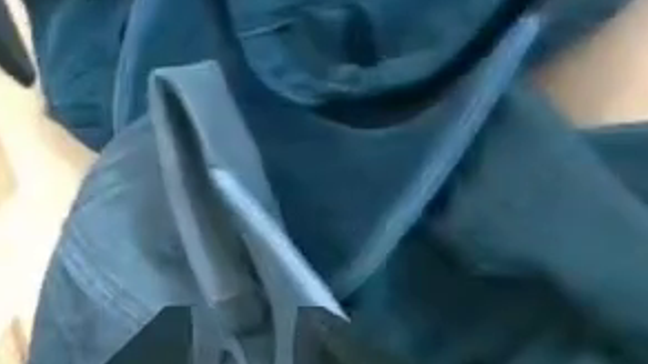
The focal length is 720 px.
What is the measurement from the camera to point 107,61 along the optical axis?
368mm

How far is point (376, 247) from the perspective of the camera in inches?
9.25

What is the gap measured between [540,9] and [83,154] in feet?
0.875

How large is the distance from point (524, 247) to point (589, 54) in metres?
0.085

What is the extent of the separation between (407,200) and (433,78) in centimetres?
4.5

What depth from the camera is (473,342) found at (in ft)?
0.801

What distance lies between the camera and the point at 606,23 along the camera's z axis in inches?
10.72

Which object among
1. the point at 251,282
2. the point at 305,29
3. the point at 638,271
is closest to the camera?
the point at 638,271

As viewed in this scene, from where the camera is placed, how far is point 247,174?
280 millimetres

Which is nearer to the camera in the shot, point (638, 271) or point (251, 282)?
point (638, 271)

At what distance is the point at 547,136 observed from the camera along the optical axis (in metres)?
0.218

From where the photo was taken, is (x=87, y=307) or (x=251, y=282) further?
(x=87, y=307)

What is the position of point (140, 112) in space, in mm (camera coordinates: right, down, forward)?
(-79, -30, 303)

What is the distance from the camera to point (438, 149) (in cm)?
23.4

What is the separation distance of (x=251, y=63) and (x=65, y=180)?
16.3 centimetres

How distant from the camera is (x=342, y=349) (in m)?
0.089

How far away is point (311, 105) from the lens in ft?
0.946

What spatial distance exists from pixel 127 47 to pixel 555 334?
0.192m

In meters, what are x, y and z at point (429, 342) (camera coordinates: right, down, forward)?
(0.034, 0.054, 0.251)

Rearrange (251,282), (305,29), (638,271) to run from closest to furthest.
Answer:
(638,271) < (251,282) < (305,29)

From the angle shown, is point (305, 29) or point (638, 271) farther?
point (305, 29)

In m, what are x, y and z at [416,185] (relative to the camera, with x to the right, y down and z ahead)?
(0.027, 0.001, 0.233)

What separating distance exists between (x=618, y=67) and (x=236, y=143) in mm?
135
